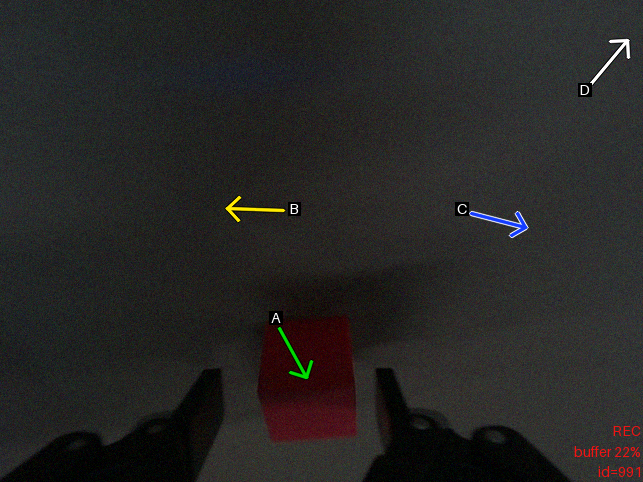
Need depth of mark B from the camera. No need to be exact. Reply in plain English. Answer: The distance from the camera to mark B is 13 centimeters.
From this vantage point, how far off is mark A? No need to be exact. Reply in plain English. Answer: Looking through the camera, mark A is about 15 centimeters away.
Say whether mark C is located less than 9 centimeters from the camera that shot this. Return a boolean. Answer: false
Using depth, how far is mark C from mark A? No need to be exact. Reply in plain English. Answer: distance from mark C to mark A is roughly 10 centimeters
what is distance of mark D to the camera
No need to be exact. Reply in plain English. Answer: Mark D lies at roughly 11 centimeters from the camera.
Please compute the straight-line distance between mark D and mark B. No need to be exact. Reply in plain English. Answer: The distance of mark D from mark B is about 13 centimeters.
